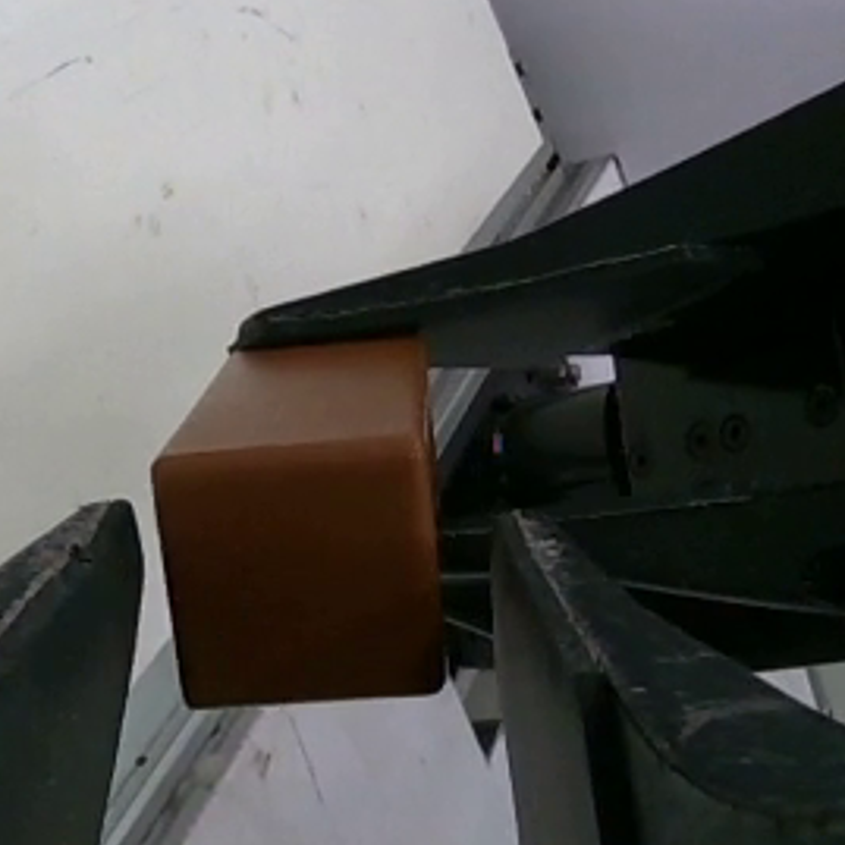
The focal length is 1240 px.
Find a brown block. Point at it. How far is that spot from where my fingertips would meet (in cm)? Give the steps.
Where the fingertips would meet: at (311, 534), depth ≈ 14.9 cm
Brown block: at (293, 479), depth ≈ 13.1 cm
Ahead = object depth - fingertip depth = 13.1 - 14.9 = -1.8 cm
Right of the fingertips ≈ -0.1 cm
Down from the fingertips ≈ -0.8 cm
Distance = sqrt(ahead^2 + right^2 + down^2) = sqrt((-1.8)^2 + (-0.1)^2 + (-0.8)^2) = 2.0 cm
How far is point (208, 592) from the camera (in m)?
0.134
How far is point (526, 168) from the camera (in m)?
0.691
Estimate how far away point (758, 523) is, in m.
0.162
